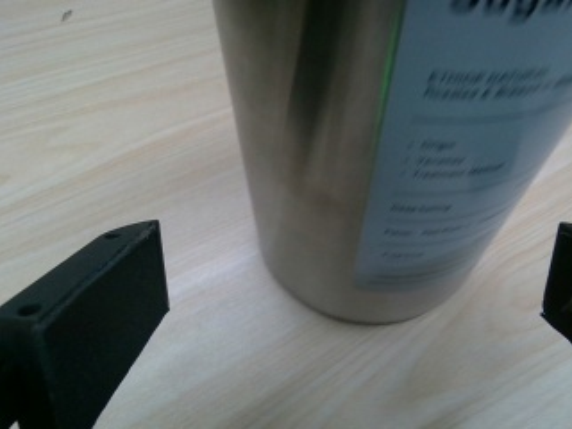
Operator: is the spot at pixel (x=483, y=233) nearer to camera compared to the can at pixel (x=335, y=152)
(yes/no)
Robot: No.
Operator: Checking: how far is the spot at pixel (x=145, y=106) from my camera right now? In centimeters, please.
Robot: 21.5 cm.
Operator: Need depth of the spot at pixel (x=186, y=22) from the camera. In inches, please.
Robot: 10.6 in.
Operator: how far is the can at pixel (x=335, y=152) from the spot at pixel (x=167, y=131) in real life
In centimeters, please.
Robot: 14.4 cm.
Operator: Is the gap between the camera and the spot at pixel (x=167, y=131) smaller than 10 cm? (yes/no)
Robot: No.
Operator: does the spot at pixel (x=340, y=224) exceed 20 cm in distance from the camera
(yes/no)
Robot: No.
